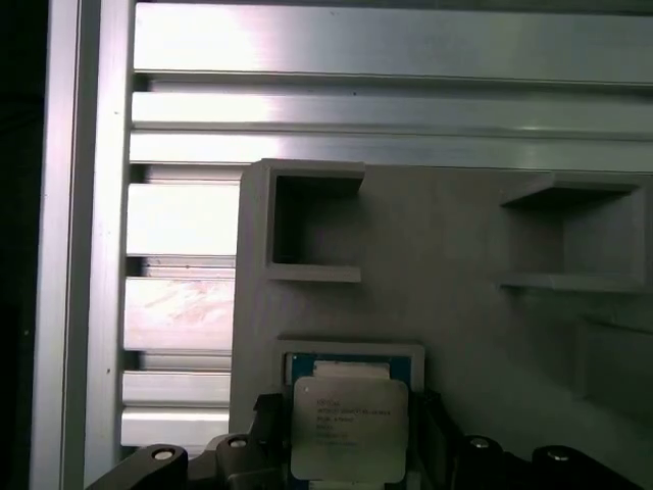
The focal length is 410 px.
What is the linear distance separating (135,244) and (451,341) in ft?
0.46

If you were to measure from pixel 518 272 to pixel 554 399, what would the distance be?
55 millimetres

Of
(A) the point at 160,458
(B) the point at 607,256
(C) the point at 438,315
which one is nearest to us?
(A) the point at 160,458

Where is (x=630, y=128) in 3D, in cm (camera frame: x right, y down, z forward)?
(13.5, -5.3, 17.6)

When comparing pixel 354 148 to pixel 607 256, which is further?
pixel 354 148

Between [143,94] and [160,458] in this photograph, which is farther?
[143,94]

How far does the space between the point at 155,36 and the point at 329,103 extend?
8.1cm

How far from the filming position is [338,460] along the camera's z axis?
0.477 feet

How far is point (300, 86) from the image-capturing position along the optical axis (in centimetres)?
17.7

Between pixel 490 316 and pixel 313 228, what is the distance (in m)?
0.08

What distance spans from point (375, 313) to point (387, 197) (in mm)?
48

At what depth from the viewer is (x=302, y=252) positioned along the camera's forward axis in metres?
0.17

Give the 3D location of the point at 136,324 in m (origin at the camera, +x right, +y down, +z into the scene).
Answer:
(-0.080, 0.032, 0.171)

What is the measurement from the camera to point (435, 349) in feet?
0.54

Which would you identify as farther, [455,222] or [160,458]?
[455,222]

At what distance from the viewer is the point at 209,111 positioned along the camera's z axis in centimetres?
17.5

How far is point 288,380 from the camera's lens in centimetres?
15.1

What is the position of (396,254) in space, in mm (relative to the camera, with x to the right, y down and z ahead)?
(30, 2, 167)

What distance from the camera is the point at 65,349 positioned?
0.17 metres

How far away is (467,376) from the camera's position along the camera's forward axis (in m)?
0.17

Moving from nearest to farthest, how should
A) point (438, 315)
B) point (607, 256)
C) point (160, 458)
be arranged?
point (160, 458), point (607, 256), point (438, 315)

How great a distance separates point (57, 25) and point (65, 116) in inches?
1.61

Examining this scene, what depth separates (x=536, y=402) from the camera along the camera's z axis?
165 millimetres
